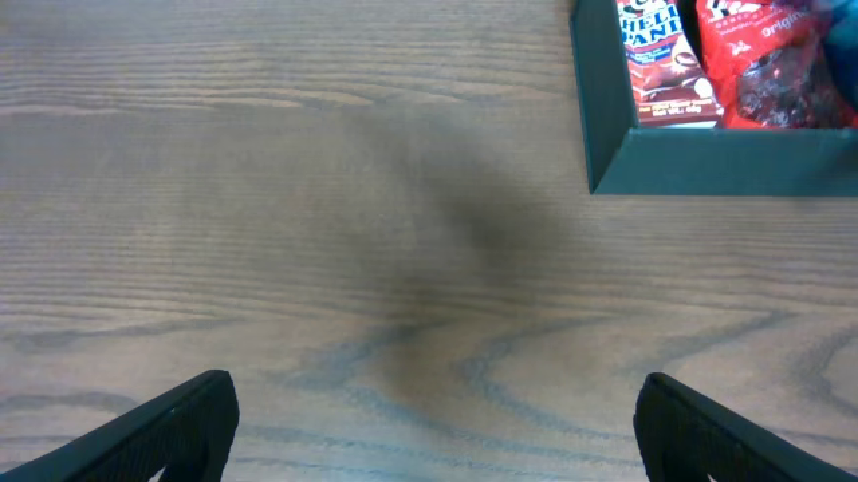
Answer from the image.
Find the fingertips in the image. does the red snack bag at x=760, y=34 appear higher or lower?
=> Higher
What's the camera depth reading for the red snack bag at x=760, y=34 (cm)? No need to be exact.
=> 32 cm
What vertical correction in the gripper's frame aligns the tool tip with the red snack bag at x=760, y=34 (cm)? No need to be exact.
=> 7 cm up
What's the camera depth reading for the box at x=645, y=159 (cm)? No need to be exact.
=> 27 cm
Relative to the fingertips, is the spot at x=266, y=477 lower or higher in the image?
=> Lower
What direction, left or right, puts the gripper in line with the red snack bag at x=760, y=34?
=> Right
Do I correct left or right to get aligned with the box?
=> Right
